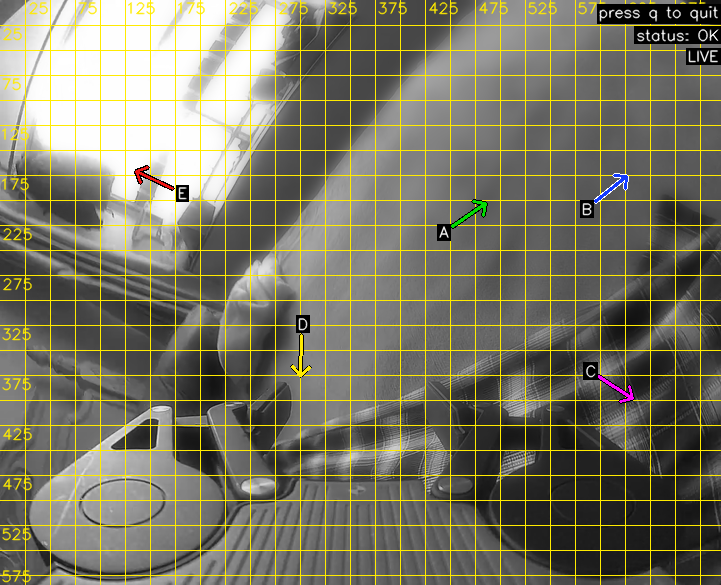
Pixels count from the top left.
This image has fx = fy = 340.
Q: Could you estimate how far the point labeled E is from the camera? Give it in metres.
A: 1.62
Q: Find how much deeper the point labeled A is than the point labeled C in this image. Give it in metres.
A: 0.17
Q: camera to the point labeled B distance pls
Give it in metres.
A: 0.17
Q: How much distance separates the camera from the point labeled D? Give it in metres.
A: 0.47
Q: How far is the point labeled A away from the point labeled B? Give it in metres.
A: 0.14
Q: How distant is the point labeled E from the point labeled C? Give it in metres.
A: 2.32
